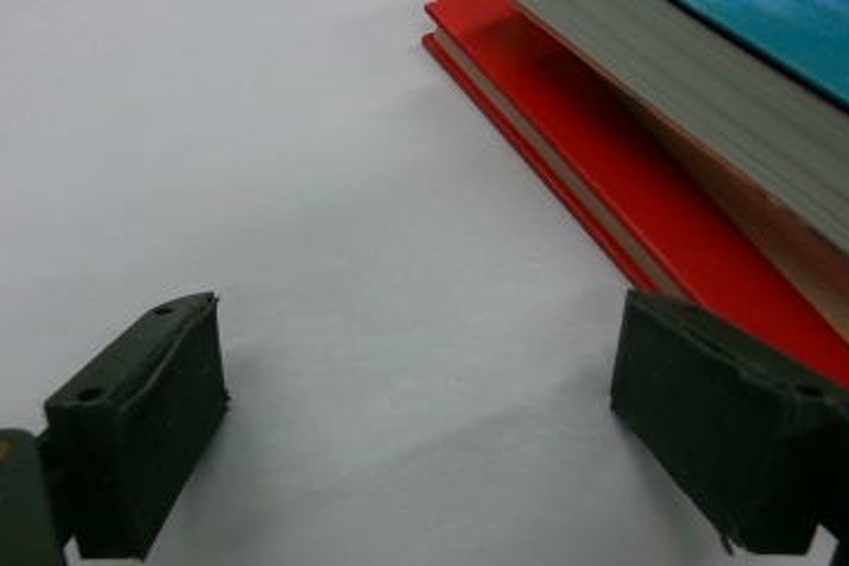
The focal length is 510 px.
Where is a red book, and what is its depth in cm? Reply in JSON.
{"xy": [661, 229], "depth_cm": 10.7}
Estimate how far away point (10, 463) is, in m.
0.055
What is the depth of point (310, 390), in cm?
10.4
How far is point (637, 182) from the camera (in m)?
0.113
